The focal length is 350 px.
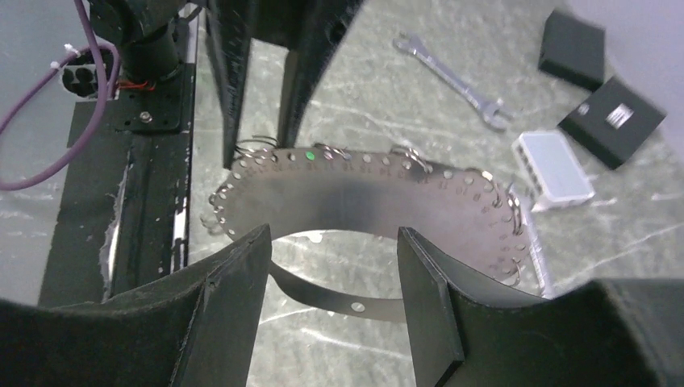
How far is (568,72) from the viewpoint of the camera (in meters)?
0.565

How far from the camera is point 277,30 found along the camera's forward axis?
0.172m

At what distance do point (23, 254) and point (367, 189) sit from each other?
0.344 meters

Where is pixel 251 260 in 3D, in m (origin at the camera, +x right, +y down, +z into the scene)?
(-0.033, 0.023, 0.118)

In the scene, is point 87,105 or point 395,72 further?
point 395,72

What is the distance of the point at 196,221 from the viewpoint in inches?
14.33

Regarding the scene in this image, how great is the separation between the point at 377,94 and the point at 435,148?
11.3 cm

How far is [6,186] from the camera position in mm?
333

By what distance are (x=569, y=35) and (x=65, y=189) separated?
770 mm

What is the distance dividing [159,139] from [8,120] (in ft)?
0.509

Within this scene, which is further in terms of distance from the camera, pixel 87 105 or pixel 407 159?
pixel 87 105

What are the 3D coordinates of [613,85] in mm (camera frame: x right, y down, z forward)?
(426, -172, 556)

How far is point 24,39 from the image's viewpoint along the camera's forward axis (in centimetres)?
43.5

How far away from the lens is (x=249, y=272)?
116mm

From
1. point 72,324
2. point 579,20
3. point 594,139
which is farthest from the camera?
point 579,20

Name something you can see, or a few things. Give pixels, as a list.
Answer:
- keyring [412,156]

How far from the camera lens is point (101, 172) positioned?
366 millimetres

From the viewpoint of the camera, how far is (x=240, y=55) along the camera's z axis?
150 mm
